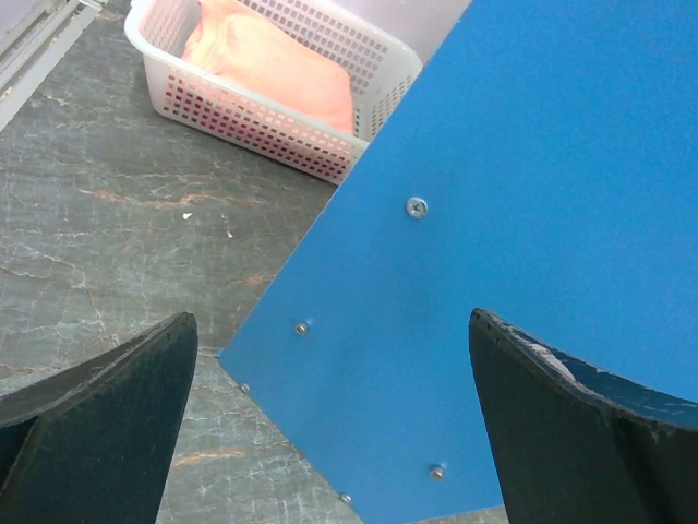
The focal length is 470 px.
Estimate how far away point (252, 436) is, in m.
0.40
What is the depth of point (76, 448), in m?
0.08
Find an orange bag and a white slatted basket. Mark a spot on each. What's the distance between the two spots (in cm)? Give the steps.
Orange bag: at (238, 46), depth ≈ 57.0 cm
White slatted basket: at (195, 98), depth ≈ 50.0 cm
Gap in the image plane ≈ 9.4 cm
Depth gap = 57.0 - 50.0 = 7.0 cm
Distance = √(gap in the image plane² + depth gap²) = √(9.4² + 7.0²) = 11.7 cm
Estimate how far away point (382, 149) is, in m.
0.21
